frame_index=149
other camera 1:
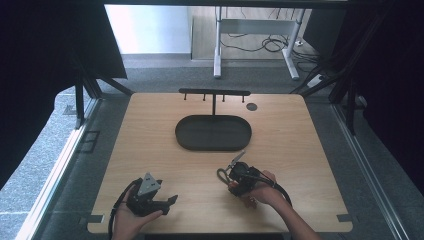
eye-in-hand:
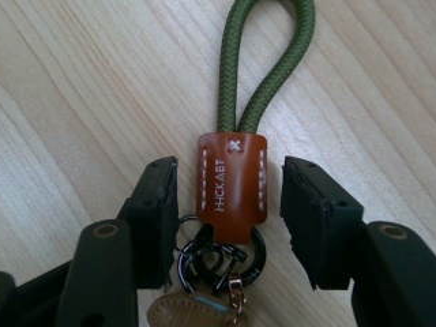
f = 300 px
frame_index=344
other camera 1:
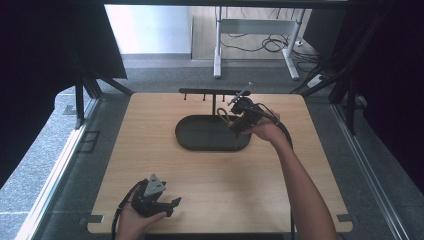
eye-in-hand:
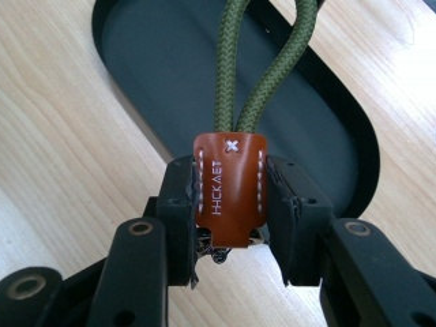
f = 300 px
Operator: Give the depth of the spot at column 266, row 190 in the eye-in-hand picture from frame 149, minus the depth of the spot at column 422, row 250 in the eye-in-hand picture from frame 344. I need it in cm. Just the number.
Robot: -16.3
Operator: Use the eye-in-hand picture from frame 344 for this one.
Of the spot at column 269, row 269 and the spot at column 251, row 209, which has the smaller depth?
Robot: spot at column 251, row 209
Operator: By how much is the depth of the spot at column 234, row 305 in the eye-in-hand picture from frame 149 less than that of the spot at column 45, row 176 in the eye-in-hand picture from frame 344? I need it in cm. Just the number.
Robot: 14.1
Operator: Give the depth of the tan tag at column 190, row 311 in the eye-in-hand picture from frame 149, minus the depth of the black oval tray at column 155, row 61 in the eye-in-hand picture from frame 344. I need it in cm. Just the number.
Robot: -17.5
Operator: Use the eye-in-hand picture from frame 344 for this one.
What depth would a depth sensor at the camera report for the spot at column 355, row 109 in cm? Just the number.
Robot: 26.1
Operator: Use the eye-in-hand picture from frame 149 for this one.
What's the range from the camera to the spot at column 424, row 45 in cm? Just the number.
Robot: 12.1
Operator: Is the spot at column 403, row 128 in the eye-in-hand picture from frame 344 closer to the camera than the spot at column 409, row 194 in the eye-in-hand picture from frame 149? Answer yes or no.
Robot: no
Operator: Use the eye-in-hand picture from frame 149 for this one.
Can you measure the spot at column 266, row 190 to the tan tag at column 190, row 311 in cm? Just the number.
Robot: 5.0
